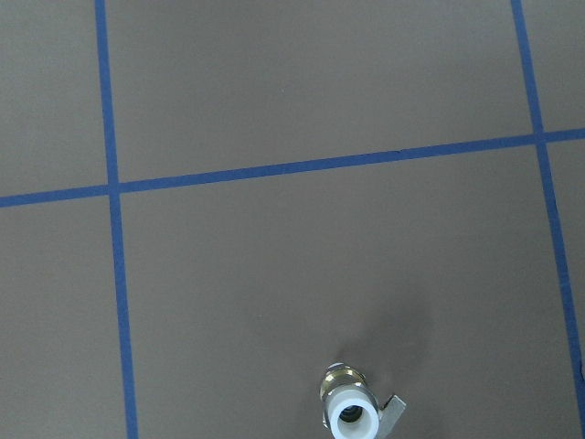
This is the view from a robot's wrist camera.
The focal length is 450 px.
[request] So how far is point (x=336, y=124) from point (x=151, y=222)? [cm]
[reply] 18.3cm
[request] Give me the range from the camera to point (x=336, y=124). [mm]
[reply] 392mm
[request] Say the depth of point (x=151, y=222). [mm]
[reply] 388mm
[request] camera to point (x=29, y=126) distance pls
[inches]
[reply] 15.3in
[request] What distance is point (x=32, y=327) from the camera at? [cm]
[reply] 38.0cm
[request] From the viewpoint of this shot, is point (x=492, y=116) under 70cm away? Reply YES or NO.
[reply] YES
